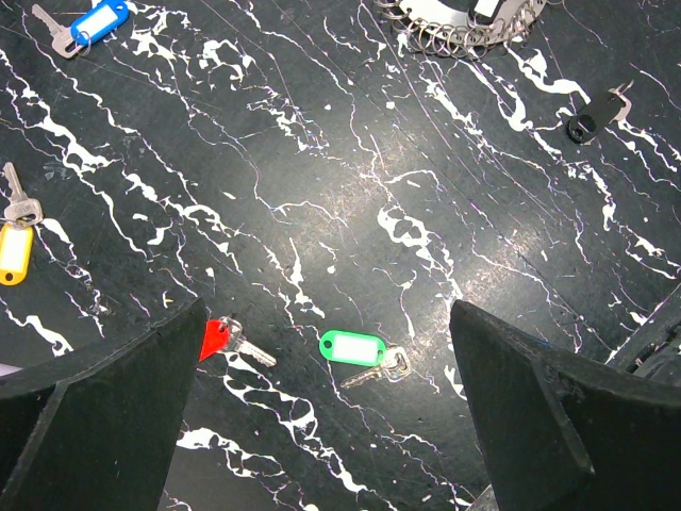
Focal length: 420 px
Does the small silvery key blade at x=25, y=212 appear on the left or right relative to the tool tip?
Going by the photo, left.
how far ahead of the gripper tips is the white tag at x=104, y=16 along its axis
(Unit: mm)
270 mm forward.
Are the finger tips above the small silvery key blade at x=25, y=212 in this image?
No.
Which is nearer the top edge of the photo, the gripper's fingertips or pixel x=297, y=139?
Pixel x=297, y=139 is nearer the top of the photo than the gripper's fingertips.
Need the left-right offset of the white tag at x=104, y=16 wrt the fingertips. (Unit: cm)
Something like 17.7 cm to the left.
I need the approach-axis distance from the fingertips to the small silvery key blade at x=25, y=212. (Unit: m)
It's 0.144 m.
